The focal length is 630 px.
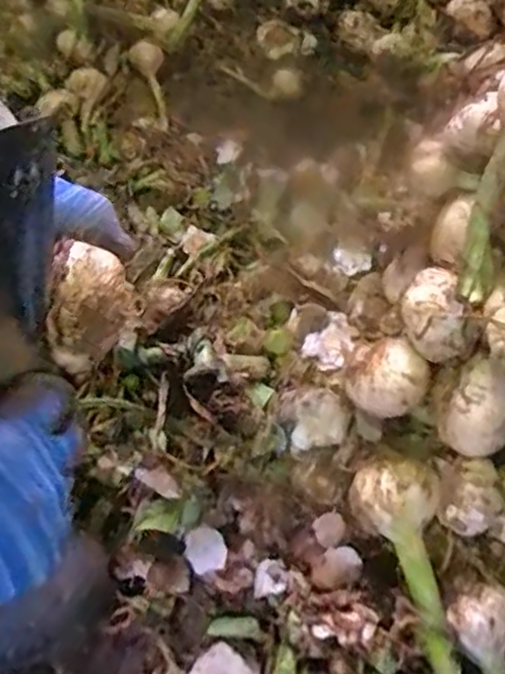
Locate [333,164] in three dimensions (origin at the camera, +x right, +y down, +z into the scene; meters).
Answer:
(0.075, -0.160, 0.561)

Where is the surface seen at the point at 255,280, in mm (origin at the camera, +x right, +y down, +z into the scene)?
(3, -51, 530)

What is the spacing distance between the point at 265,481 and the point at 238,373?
3.52 inches

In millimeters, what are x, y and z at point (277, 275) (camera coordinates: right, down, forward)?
(21, -55, 529)

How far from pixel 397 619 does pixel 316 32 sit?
50.9 centimetres

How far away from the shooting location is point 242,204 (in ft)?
1.79

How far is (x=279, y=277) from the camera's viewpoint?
528mm

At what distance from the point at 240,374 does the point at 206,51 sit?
0.35 metres

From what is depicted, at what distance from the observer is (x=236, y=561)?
505 mm

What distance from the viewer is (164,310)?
49.7 cm

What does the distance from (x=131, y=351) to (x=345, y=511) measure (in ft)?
0.65

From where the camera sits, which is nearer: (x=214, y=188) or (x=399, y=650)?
(x=399, y=650)

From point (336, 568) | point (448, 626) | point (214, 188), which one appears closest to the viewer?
point (448, 626)

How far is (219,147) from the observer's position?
0.58 meters

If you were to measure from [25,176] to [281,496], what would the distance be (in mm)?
327

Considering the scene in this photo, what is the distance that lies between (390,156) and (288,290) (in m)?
0.15

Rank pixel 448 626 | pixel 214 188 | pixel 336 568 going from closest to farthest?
pixel 448 626
pixel 336 568
pixel 214 188

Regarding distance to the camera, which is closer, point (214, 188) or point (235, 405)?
point (235, 405)

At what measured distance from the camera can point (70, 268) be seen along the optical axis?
0.990ft

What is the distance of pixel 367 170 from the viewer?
54.7 centimetres

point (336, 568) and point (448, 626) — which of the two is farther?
point (336, 568)

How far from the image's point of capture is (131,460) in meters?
0.51

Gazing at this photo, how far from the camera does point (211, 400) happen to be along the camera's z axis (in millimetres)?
474
